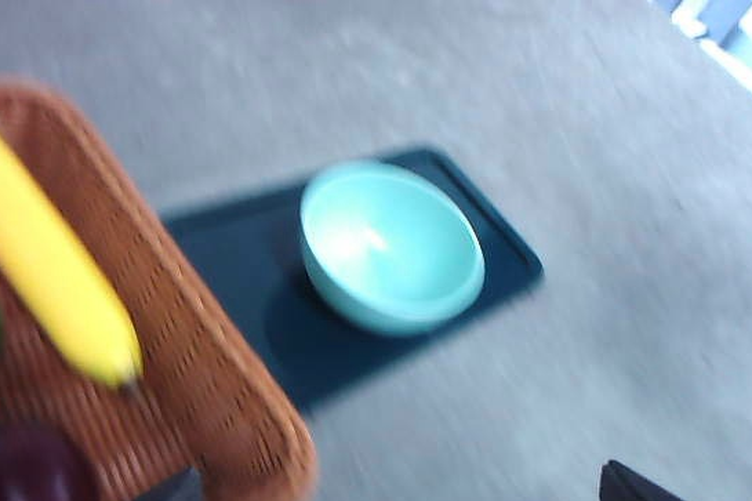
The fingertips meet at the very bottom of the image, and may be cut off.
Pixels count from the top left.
<question>Robot, how far forward along the tool axis is the plum @ column 14, row 489 from your fingertips?
A. 19 cm
B. 10 cm</question>
<answer>B. 10 cm</answer>
<question>Is the plum @ column 14, row 489 leftward or rightward of the gripper?
A. left
B. right</question>
<answer>A. left</answer>
<question>How big a vertical shift, in the tool frame, aims the gripper at the plum @ column 14, row 489?
A. 7 cm up
B. 7 cm down</question>
<answer>B. 7 cm down</answer>
